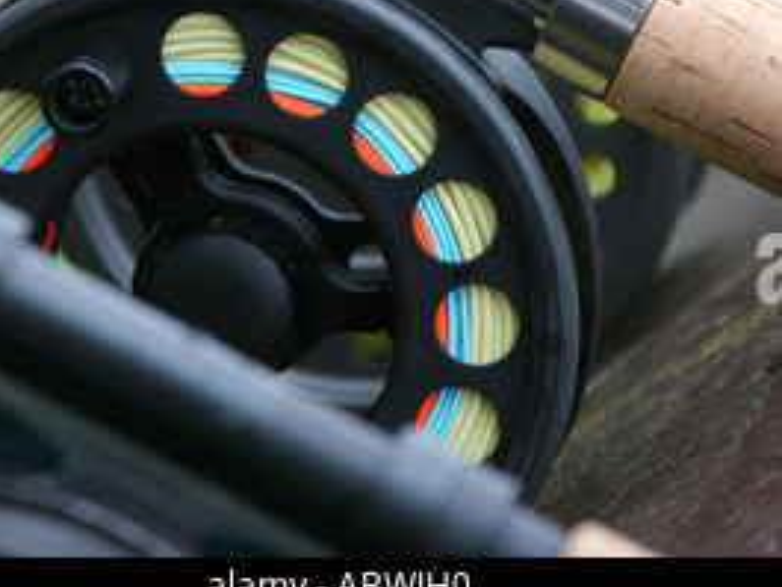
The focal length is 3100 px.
[INFO] sensor-to-reel drag knob distance: 43 centimetres
[INFO] pixel x=95, y=331 observed depth: 37 centimetres
[INFO] measured depth of pixel x=302, y=266: 44 centimetres
[INFO] the reel drag knob at x=228, y=284 → pixel x=470, y=116 length: 4 centimetres
[INFO] est. distance pixel x=302, y=266 to pixel x=95, y=331: 8 centimetres
[INFO] depth at pixel x=488, y=296: 43 centimetres
[INFO] pixel x=470, y=116 depth value: 43 centimetres
